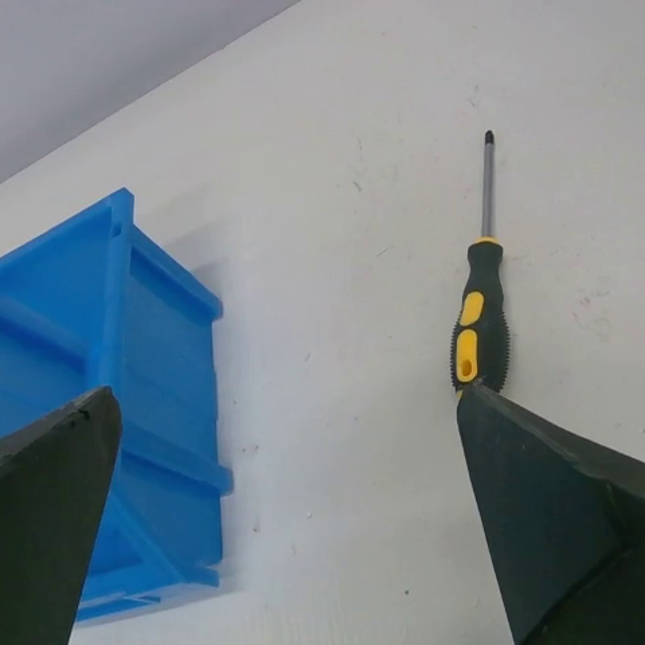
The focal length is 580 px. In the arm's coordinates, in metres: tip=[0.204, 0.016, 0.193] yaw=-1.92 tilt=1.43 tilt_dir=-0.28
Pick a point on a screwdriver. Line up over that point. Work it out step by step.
Screwdriver: pixel (479, 346)
Spot straight below the gripper: (466, 525)
Offset right in the picture ≈ 0.024 m
Offset up in the picture ≈ 0.086 m
Picture right, in the arm's axes = (cos(yaw), sin(yaw)) = (cos(-1.92), sin(-1.92)) = (-0.342, -0.940)
Picture up, in the arm's axes = (-sin(yaw), cos(yaw)) = (0.940, -0.342)
Move = offset right × picture right + offset up × picture up = 0.024 × (-0.342, -0.940) + 0.086 × (0.940, -0.342) = (0.073, -0.052) m
Target = tip + move = (0.204, 0.016) + (0.073, -0.052) = (0.277, -0.036) m
Length of the move = √(0.073² + (-0.052)²) = 0.090 m
Lined up already (within 0.02 m)? 0.090 ≥ 0.02, so no
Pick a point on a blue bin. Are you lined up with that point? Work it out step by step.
Blue bin: pixel (88, 315)
Spot straight below the gripper: (466, 525)
Offset right in the picture ≈ -0.270 m
Offset up in the picture ≈ 0.186 m
Picture right, in the arm's axes = (cos(yaw), sin(yaw)) = (cos(-1.92), sin(-1.92)) = (-0.342, -0.940)
Picture up, in the arm's axes = (-sin(yaw), cos(yaw)) = (0.940, -0.342)
Move = offset right × picture right + offset up × picture up = -0.270 × (-0.342, -0.940) + 0.186 × (0.940, -0.342) = (0.267, 0.190) m
Target = tip + move = (0.204, 0.016) + (0.267, 0.190) = (0.471, 0.206) m
Length of the move = √(0.267² + 0.190²) = 0.328 m
Lined up (within 0.02 m)? 0.328 ≥ 0.02, so no
